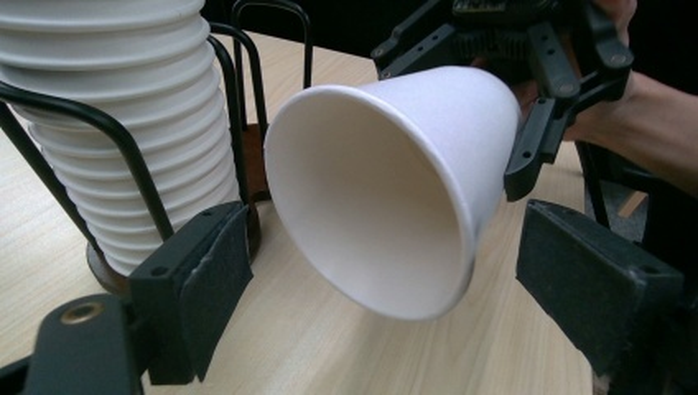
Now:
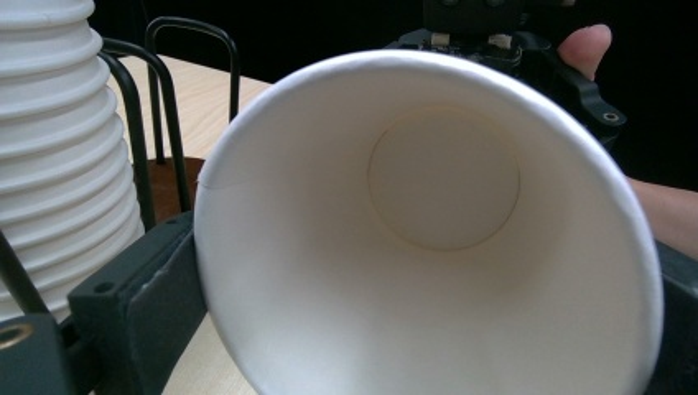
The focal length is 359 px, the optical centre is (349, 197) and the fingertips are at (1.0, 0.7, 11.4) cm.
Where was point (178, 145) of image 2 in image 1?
[263, 112]
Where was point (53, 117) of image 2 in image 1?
[177, 93]
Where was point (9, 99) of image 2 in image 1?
[150, 80]
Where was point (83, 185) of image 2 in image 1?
[197, 146]
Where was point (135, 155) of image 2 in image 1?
[232, 123]
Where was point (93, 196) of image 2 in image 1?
[203, 156]
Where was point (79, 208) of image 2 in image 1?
[195, 165]
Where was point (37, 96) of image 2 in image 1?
[167, 76]
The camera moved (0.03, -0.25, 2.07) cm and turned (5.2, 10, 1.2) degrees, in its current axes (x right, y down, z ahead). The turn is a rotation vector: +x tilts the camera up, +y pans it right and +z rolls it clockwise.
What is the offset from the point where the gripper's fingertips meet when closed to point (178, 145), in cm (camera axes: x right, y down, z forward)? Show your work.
Match in image 1: (263, 112)
Lens distortion: small
Without the rotation = (263, 112) rotated by (-5.2, -10, -1.2) degrees = (194, 144)
Disparity in x = 194 - 178 = 16 px
Pixels from centre = 194 - 349 = -155 px
Depth = (focal length * move right - pixels from centre * move ahead) / disparity = (359 * 0.03 - (-155) * 2.07) / 16 = (10.77 - (-320.85)) / 16 = 331.62 / 16 = 20.7 cm
Right of the camera = (x - centre x) * depth / focal length = (178 - 349) * 20.7 / 359 = -9.9 cm
Down from the camera = (y - centre y) * depth / focal length = (145 - 197) * 20.7 / 359 = -3.0 cm
Offset = (right, down, depth) - fingertips = (-9.9, -3.0, 20.7) - (1.0, 0.7, 11.4) = (-10.9, -3.7, 9.3) cm
Between the fingers? no
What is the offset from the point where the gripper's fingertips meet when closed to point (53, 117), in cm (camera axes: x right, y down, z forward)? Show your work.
Match in image 1: (177, 93)
Lens distortion: small
Without the rotation = (177, 93) rotated by (-5.2, -10, -1.2) degrees = (95, 123)
Disparity in x = 95 - 53 = 42 px
Pixels from centre = 95 - 349 = -254 px
Depth = (focal length * move right - pixels from centre * move ahead) / disparity = (359 * 0.03 - (-254) * 2.07) / 42 = (10.77 - (-525.78)) / 42 = 536.55 / 42 = 12.8 cm
Right of the camera ~ -10.7 cm
Down from the camera ~ -2.9 cm
Offset = (right, down, depth) - fingertips = (-10.7, -2.9, 12.8) - (1.0, 0.7, 11.4) = (-11.7, -3.6, 1.4) cm
Between the fingers? no
